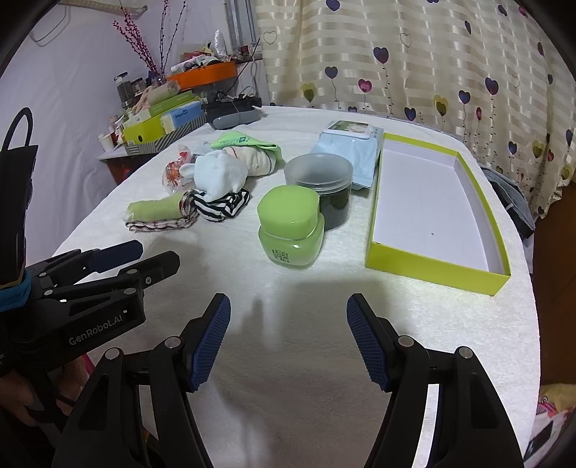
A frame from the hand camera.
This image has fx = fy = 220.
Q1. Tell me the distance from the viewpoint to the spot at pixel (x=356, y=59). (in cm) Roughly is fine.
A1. 53 cm

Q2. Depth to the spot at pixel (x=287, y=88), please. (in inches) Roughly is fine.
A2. 25 in

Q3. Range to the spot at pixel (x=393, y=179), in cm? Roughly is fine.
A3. 29 cm

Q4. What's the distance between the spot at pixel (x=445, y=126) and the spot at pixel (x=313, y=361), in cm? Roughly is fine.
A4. 84 cm

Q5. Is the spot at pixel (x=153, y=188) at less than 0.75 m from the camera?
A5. yes

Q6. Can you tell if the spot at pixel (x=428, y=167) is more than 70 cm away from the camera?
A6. no

